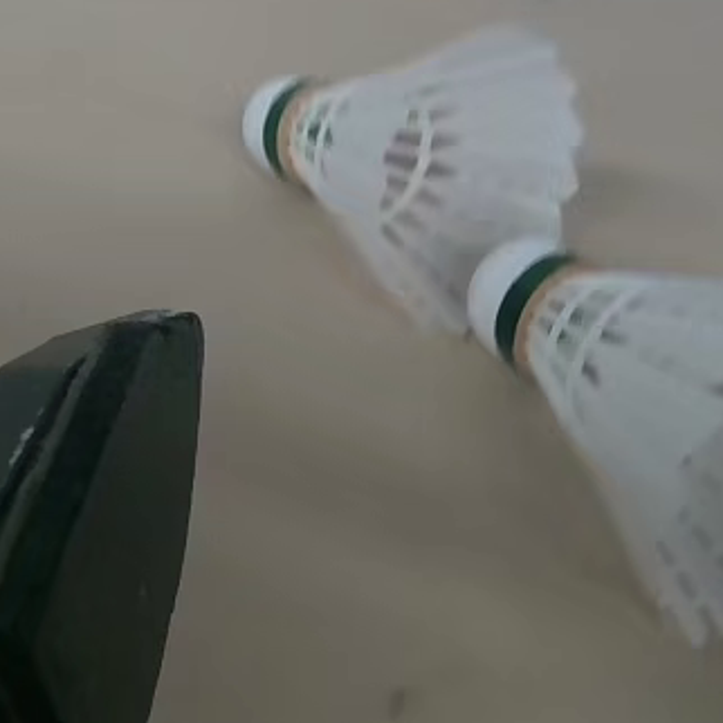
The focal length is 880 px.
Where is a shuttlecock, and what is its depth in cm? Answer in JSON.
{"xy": [436, 158], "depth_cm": 19.1}
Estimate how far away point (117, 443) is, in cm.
6.9
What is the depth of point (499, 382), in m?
0.180
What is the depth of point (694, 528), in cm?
13.2
